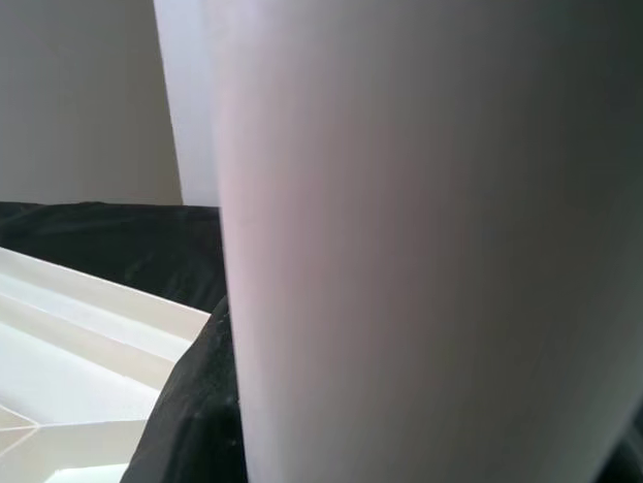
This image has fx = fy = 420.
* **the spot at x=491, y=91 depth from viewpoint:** 4.7 cm
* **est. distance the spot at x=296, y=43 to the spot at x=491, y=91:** 3.8 cm
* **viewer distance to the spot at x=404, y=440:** 6.2 cm
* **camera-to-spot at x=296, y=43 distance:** 7.1 cm
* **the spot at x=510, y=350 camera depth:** 5.5 cm
